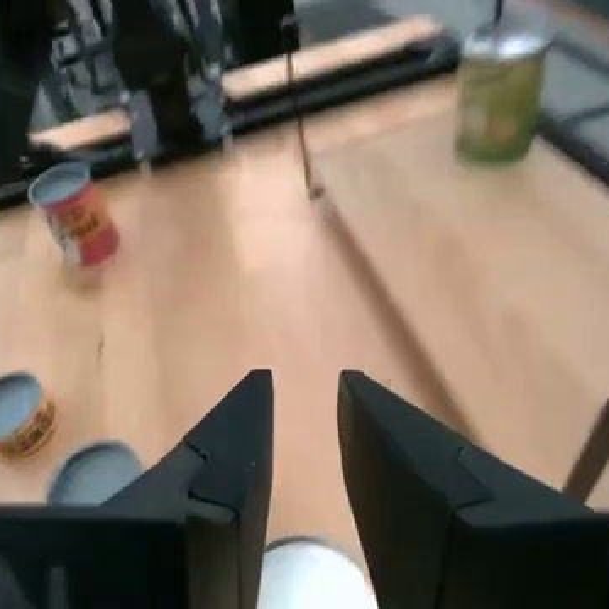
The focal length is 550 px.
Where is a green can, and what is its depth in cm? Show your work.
Location: (501, 68)
Endpoints: (460, 88), (539, 101)
Apparent span = sqrt((539 - 460)^2 + (101 - 88)^2) = 80 px
Physical span ≈ 6.5 cm
Depth = focal length * physical span / apparent span = 550 * 6.5 / 80 = 44.7 cm
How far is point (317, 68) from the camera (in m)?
0.75
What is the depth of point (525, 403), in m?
0.33
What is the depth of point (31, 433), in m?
0.42
